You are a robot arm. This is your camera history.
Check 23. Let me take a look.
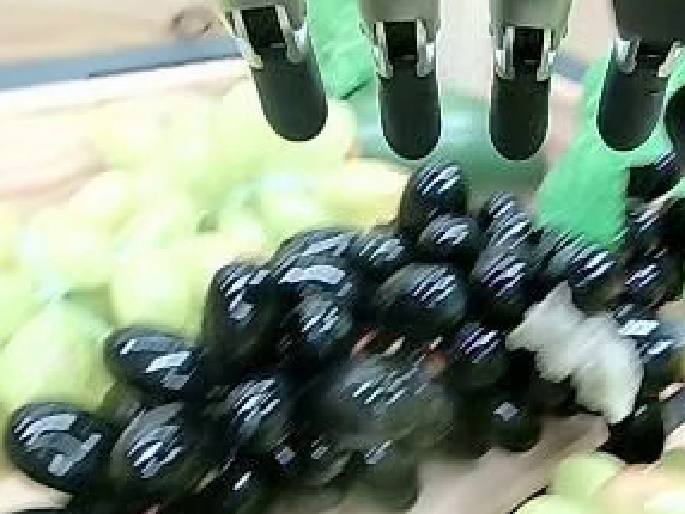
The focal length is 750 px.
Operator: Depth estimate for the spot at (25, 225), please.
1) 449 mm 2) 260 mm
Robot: 2) 260 mm
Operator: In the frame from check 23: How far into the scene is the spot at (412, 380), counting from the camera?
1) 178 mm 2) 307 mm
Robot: 1) 178 mm
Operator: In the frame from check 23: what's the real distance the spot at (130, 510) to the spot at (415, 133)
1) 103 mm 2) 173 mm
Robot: 1) 103 mm
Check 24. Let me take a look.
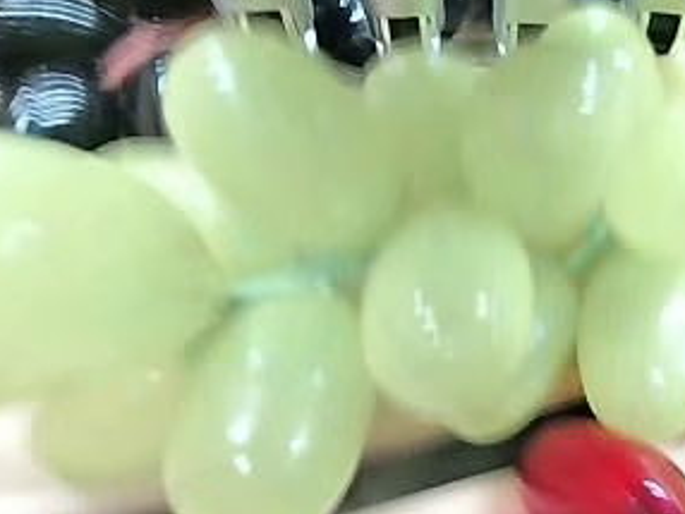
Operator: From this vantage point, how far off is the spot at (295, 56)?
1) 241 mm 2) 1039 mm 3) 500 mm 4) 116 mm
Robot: 4) 116 mm
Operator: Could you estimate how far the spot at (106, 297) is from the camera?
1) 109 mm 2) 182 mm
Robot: 1) 109 mm
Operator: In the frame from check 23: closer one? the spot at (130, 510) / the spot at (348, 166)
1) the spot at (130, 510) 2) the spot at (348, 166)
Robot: 1) the spot at (130, 510)
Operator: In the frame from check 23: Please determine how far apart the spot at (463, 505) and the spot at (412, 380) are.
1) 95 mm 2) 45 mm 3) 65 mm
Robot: 2) 45 mm
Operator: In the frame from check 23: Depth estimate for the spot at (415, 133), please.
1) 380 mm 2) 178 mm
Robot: 2) 178 mm
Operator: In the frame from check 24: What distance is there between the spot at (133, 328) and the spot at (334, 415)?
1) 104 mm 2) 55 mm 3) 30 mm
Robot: 3) 30 mm
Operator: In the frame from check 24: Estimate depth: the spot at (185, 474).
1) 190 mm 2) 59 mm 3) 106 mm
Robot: 3) 106 mm
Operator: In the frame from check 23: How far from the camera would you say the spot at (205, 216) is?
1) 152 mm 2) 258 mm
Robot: 2) 258 mm
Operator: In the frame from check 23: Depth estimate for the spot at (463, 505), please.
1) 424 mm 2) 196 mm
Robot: 2) 196 mm
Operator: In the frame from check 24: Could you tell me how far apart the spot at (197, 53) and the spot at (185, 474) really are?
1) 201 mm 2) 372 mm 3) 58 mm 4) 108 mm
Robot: 3) 58 mm
